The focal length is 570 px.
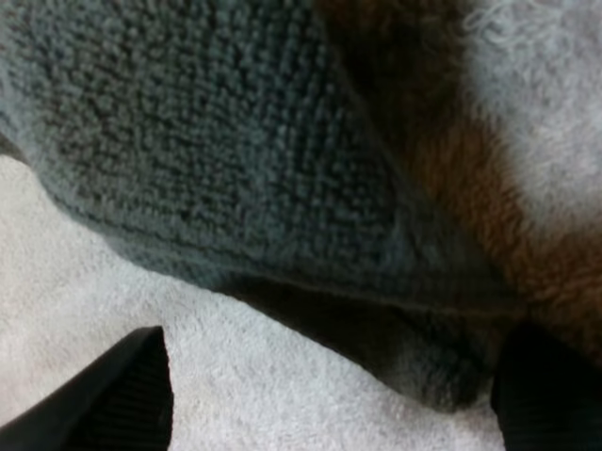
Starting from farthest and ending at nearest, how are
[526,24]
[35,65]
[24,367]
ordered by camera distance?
[24,367]
[35,65]
[526,24]

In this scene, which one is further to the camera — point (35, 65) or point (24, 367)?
point (24, 367)

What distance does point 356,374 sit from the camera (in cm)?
14.1

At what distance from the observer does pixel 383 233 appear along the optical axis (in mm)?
109

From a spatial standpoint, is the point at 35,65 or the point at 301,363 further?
the point at 301,363

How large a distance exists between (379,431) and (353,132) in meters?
0.073

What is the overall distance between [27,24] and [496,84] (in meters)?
0.094

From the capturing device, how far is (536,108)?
0.099m

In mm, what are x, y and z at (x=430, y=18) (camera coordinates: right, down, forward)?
(25, -40, 111)

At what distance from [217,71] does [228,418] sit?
0.372 feet

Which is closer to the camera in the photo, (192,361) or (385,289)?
(385,289)

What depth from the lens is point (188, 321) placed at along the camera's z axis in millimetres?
190

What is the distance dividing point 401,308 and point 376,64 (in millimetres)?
51

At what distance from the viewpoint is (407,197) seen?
0.111m

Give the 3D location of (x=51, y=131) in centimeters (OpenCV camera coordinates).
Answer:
(-5.3, -2.0, 12.4)

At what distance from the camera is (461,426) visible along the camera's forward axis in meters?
0.128

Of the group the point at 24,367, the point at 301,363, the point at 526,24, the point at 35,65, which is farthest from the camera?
the point at 24,367

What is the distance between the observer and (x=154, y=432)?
110mm

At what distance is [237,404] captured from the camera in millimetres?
174

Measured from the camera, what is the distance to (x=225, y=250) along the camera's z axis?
0.116m

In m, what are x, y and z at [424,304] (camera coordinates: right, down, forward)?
(0.024, 0.015, 0.111)

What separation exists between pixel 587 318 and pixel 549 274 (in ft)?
0.035

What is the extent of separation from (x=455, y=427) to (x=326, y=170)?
6.6 centimetres
